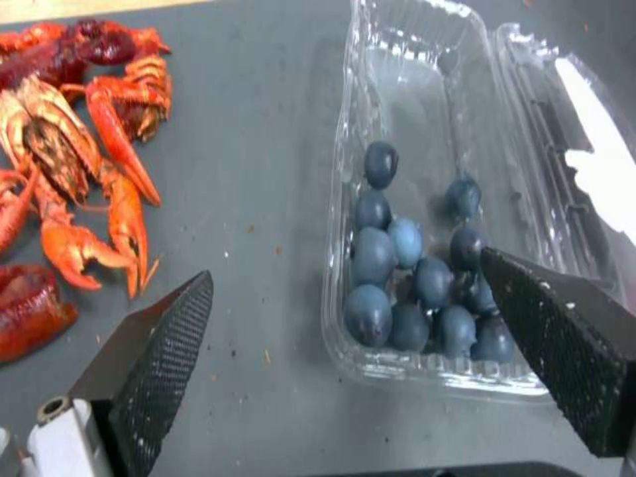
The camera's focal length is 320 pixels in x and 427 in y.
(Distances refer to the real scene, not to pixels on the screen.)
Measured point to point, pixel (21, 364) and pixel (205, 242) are 88 millimetres apart.
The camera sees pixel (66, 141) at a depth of 169 millimetres.
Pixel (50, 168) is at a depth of 165 millimetres.
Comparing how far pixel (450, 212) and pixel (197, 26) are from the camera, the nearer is pixel (450, 212).
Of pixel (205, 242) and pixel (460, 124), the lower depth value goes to pixel (205, 242).
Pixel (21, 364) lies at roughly 142 millimetres from the camera.
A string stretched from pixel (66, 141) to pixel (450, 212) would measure 216 millimetres.
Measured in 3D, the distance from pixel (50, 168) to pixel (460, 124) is 248 millimetres.
